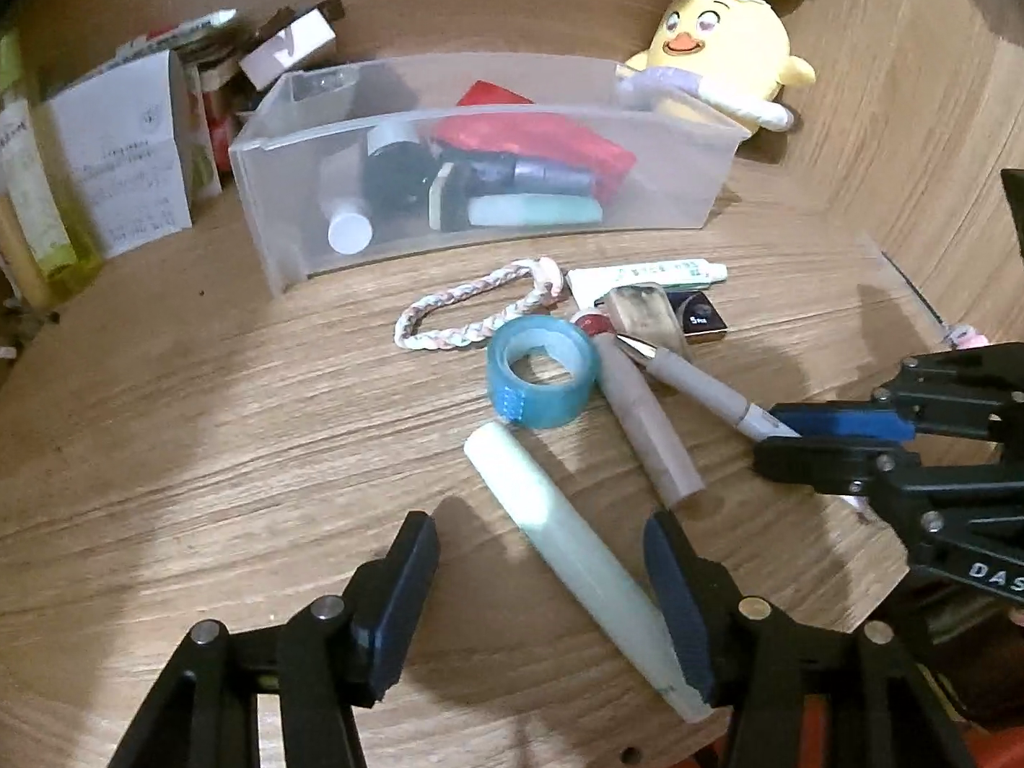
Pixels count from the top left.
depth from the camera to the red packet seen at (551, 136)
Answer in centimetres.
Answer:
17.0 cm.
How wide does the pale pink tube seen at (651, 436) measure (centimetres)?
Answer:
1.5 cm.
